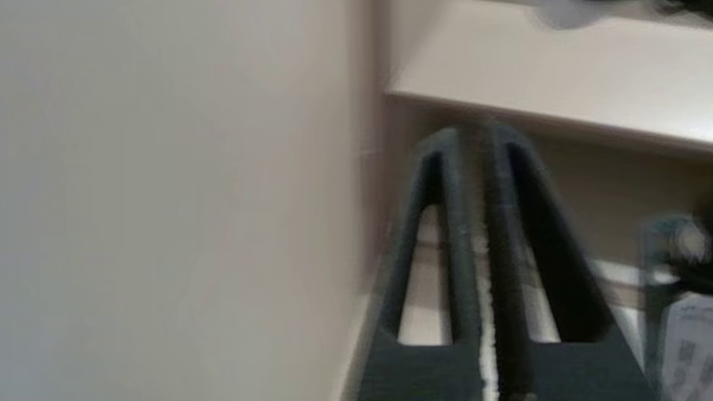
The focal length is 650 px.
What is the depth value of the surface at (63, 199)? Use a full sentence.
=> The range from the camera to the surface at (63, 199) is 41.0 cm.
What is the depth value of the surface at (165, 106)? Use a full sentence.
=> The range from the camera to the surface at (165, 106) is 50.5 cm.
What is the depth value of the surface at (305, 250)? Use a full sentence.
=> The range from the camera to the surface at (305, 250) is 89.4 cm.
